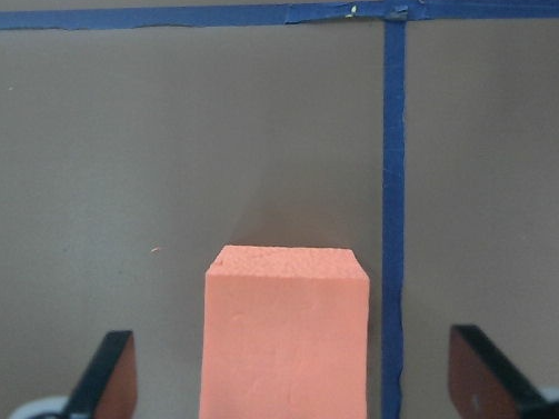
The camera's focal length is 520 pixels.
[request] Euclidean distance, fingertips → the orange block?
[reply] ~0.9 inches
